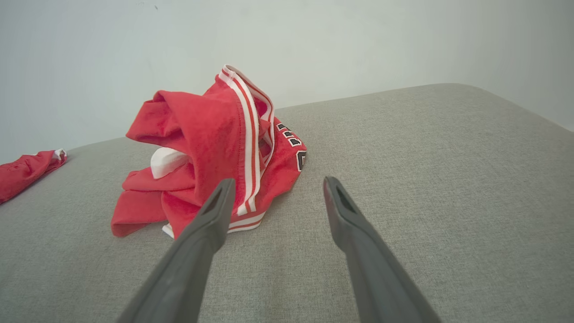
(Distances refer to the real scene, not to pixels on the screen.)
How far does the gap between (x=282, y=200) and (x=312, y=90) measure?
475 millimetres

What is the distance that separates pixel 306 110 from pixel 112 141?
43.0 centimetres

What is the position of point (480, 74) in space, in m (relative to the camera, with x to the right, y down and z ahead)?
(0.518, -0.279, 0.572)

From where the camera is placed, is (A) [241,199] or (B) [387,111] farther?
(B) [387,111]

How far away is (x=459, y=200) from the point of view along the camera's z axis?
0.207 meters

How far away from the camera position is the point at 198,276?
0.225 feet

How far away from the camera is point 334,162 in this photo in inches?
10.90

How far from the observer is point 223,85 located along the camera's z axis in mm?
226

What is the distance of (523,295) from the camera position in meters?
0.144

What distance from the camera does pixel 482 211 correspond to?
194 millimetres

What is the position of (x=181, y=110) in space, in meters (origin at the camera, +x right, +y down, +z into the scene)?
(-0.082, -0.053, 0.170)

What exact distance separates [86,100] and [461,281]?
3.181ft

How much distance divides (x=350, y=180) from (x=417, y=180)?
7.0 centimetres

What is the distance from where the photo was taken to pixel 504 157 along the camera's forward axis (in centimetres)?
23.9

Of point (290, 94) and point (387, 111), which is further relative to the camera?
point (290, 94)

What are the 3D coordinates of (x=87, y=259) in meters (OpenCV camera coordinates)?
(-0.220, 0.089, 0.232)

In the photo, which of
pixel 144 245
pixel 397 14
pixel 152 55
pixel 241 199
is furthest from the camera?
pixel 152 55

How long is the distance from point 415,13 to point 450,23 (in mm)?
94

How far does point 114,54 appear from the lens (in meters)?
0.586

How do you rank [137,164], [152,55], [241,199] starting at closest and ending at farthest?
[241,199]
[137,164]
[152,55]

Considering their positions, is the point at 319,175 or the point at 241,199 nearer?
the point at 241,199

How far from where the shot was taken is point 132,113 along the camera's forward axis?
2.241 ft

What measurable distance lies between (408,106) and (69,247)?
519 millimetres
